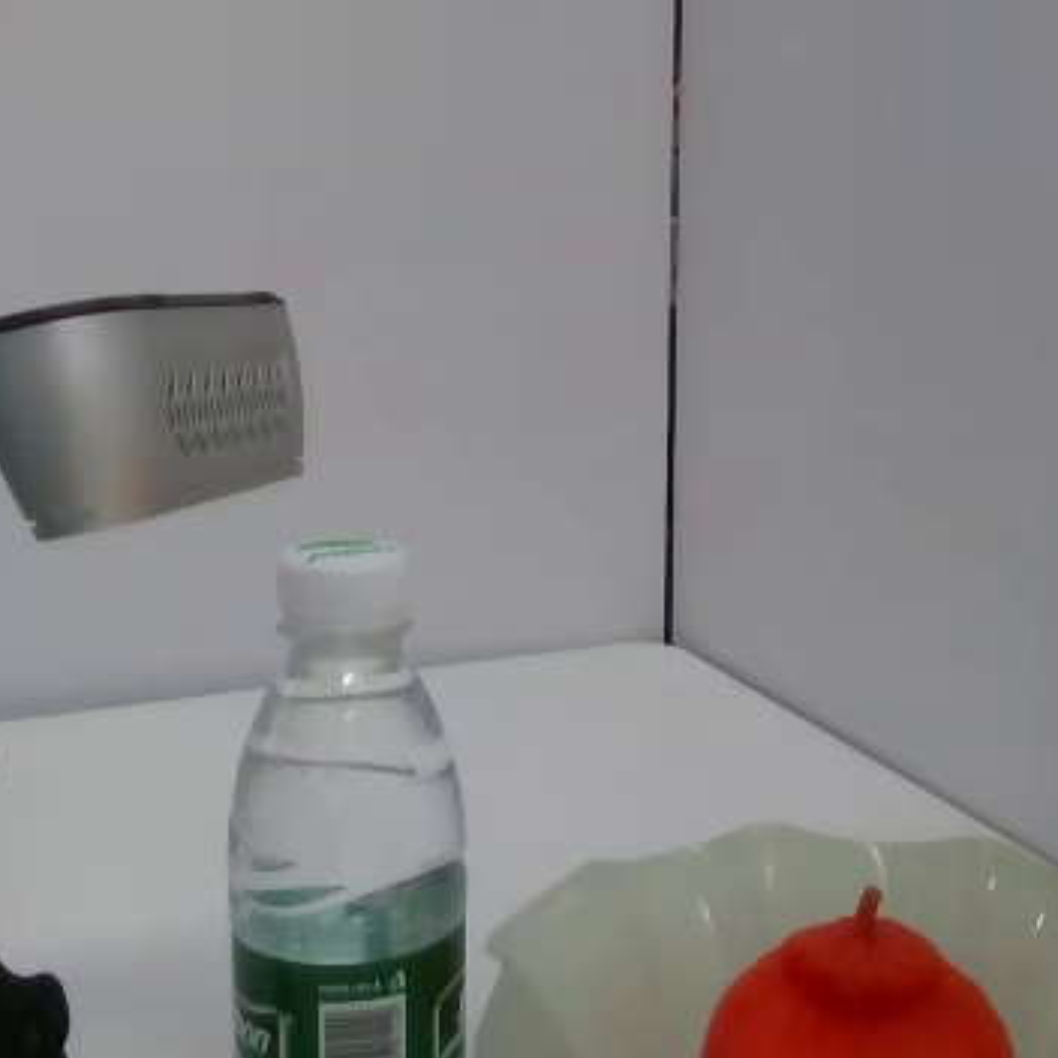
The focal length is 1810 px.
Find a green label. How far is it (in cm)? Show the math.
Pixel: (362, 1053)
Opposite edges: (235, 1050), (464, 1042)
Size in pixels = √((464 - 235)² + (1050 - 1042)²) = 229 px
Real size ≈ 5.6 cm
Depth = focal length · real size / size in pixels = 1810 · 5.6 / 229 = 44.3 cm
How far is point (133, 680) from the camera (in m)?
0.880
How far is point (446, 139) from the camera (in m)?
0.880
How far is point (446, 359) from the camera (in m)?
0.906
